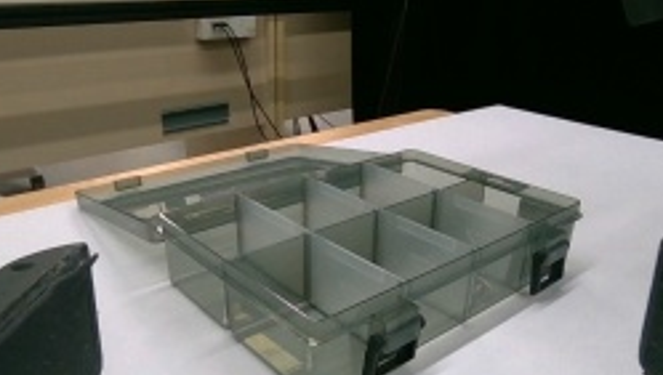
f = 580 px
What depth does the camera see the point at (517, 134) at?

~63.2 cm

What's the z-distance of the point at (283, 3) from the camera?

~152.5 cm

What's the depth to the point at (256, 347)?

~25.4 cm

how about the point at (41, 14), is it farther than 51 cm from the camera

yes

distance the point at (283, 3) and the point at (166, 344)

~137.7 cm

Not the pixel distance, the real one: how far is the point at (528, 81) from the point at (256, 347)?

~116.2 cm

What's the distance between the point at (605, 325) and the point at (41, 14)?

~121.6 cm

